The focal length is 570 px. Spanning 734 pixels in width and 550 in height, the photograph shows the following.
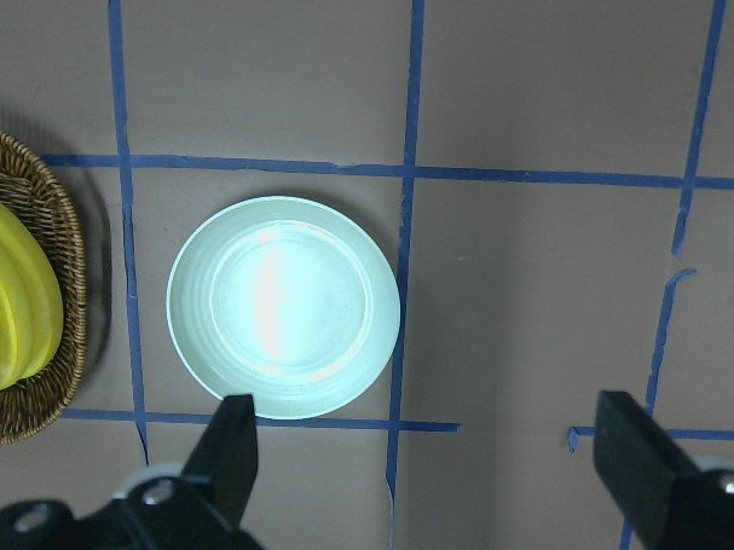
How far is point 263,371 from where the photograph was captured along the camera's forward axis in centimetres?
51.2

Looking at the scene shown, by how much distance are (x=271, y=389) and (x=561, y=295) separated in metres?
0.27

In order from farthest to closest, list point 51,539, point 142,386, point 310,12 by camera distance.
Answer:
1. point 142,386
2. point 310,12
3. point 51,539

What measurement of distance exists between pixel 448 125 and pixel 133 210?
27.5 cm

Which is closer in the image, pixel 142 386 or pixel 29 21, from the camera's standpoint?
pixel 29 21

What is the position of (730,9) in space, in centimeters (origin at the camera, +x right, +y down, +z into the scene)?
(28.9, -21.2, 43.7)

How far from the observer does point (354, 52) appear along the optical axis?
451 mm

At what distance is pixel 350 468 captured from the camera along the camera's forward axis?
1.789ft

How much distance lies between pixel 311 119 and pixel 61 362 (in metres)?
0.30

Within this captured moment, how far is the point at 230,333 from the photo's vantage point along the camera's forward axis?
505mm

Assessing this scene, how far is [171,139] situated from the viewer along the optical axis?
0.47 metres

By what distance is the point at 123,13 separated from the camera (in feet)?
1.47

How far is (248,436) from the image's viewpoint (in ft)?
0.45

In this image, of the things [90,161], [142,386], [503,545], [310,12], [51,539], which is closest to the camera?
[51,539]

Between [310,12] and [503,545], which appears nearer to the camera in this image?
[310,12]

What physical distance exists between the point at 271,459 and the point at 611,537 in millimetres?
347

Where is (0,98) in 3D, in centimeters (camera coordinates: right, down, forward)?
(-29.8, -14.4, 46.6)

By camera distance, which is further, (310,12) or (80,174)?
(80,174)

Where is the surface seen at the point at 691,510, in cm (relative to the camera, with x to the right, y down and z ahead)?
(5.6, 4.1, 9.7)

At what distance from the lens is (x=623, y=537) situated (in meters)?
0.56

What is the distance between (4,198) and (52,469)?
0.855 ft

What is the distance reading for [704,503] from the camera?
9.6cm

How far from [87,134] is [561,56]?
39.2 centimetres
